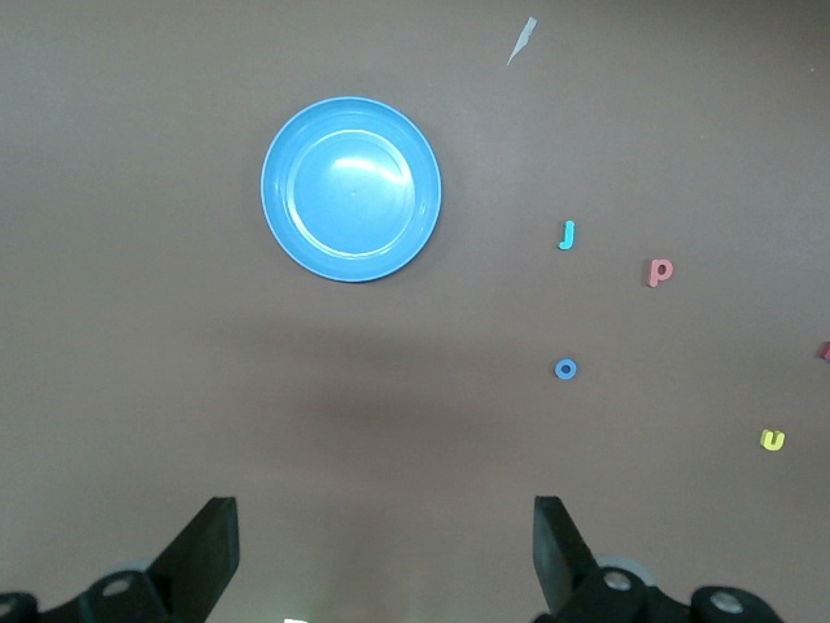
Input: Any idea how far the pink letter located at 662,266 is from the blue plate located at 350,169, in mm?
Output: Around 377 mm, point to point.
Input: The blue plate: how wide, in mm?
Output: Approximately 197 mm.
